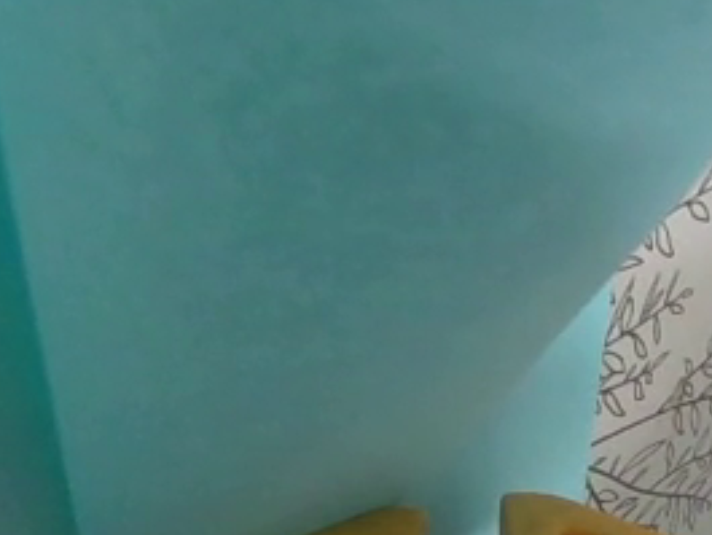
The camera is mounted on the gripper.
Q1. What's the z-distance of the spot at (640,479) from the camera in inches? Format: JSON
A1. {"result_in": 5.3}

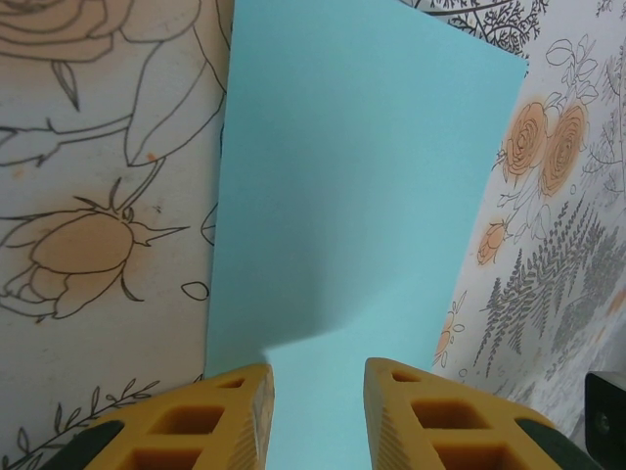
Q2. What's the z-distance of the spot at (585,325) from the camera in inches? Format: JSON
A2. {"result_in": 13.3}

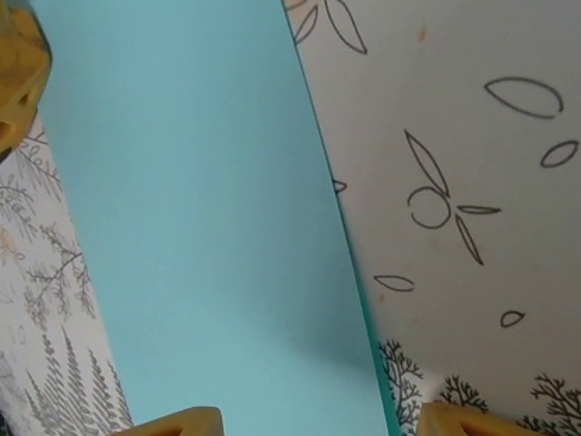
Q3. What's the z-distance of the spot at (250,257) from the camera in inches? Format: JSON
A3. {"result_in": 4.4}

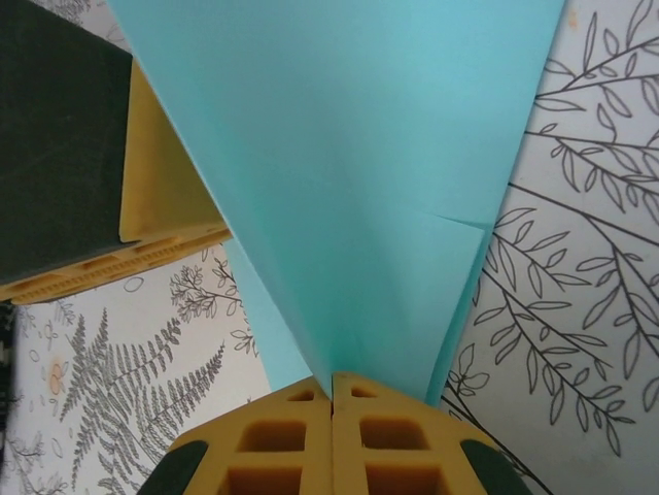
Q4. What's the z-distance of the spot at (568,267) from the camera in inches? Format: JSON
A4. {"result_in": 2.8}

